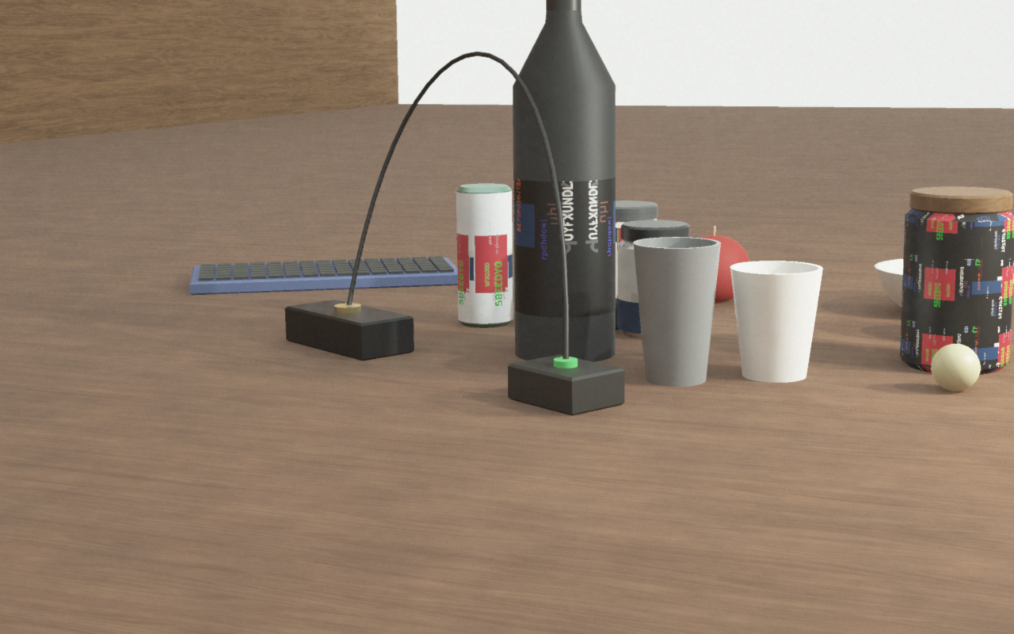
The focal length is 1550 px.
Which is the closer of the two, the spot at x=116, y=276 or the cup @ x=676, y=307?
the cup @ x=676, y=307
What is the distance between the camera and the ball @ x=955, y=367 (m)? Roughly is fine.
around 1.2 metres
From where this photo was taken, how far away is the jar @ x=958, y=275 (m)? Roughly is fine.
around 1.2 metres
Using depth, how far is the keyboard @ x=322, y=275 from the cup @ x=676, y=307 (m)? Roughly is fine.
around 0.6 metres
